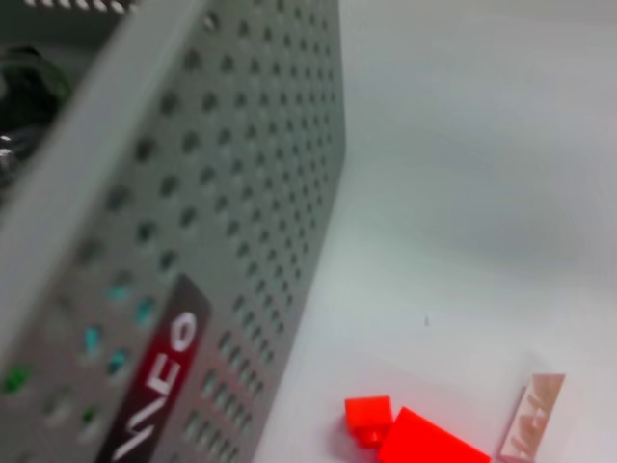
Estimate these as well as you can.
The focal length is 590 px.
The camera is separated from the point at x=80, y=51 by 0.314 meters.
Of the point at x=515, y=151 and the red blocks at pixel x=370, y=417, the one in front from the camera's view is the red blocks at pixel x=370, y=417.
The depth of the white block at pixel x=532, y=417 is 0.205 meters.
